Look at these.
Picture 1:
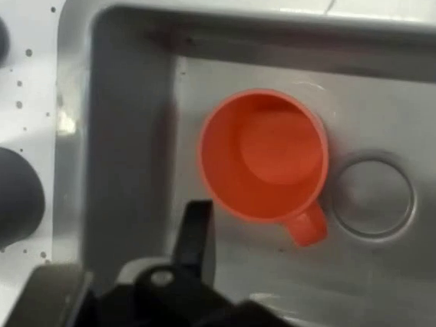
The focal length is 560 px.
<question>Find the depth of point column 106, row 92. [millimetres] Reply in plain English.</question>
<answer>It's roughly 245 mm from the lens.</answer>
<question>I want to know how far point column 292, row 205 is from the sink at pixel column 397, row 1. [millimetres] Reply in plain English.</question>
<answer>~104 mm</answer>
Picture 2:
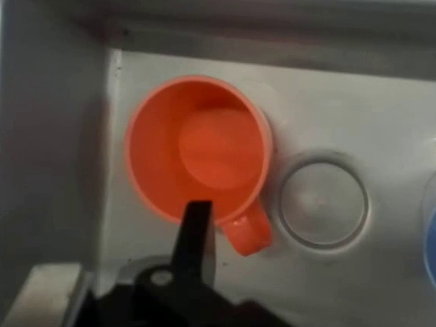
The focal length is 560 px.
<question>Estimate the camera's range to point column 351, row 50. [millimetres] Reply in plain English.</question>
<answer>Point column 351, row 50 sits about 237 mm away.</answer>
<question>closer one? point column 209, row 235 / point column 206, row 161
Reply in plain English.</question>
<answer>It's point column 209, row 235.</answer>
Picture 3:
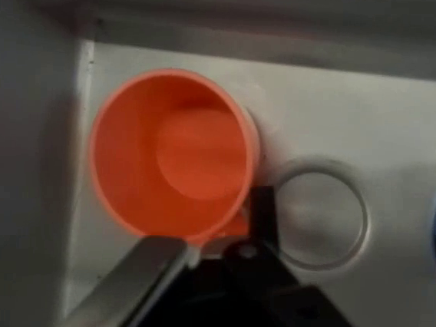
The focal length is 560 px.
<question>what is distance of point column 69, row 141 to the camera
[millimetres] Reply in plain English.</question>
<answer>Somewhere near 246 mm.</answer>
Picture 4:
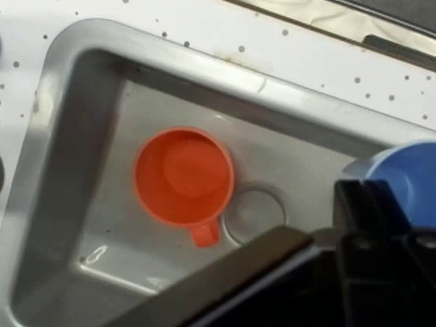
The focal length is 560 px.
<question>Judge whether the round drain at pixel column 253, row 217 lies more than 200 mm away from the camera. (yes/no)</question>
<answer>Yes.</answer>
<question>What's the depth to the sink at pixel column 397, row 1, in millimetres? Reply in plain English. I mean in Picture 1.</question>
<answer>It's roughly 186 mm from the lens.</answer>
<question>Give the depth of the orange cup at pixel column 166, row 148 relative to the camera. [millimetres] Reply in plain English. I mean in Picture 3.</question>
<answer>Around 233 mm.</answer>
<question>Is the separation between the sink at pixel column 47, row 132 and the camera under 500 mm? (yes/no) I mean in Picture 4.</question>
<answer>Yes.</answer>
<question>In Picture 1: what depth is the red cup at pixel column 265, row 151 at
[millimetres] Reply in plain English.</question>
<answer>The camera is 283 mm from the red cup at pixel column 265, row 151.</answer>
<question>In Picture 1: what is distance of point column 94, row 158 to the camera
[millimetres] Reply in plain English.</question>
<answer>246 mm from the camera.</answer>
